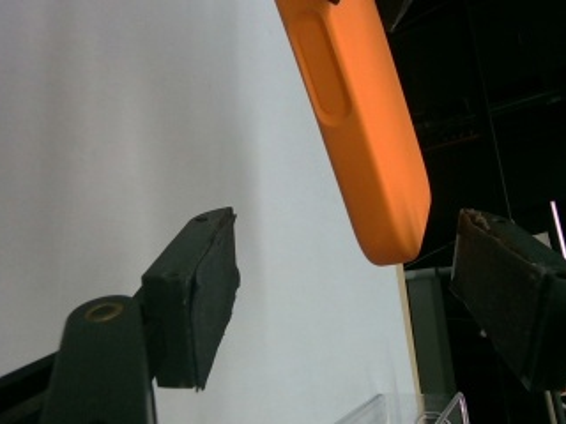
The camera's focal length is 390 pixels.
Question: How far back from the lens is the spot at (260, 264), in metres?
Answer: The camera is 0.248 m from the spot at (260, 264).

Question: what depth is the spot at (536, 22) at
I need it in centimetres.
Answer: It's roughly 125.3 cm from the lens.

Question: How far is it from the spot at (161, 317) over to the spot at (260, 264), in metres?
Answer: Roughly 0.177 m in a straight line.

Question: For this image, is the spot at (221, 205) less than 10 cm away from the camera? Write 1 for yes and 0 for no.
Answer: 0

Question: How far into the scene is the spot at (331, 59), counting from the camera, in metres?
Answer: The camera is 0.081 m from the spot at (331, 59).

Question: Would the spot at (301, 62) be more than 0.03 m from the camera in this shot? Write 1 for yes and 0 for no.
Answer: 1

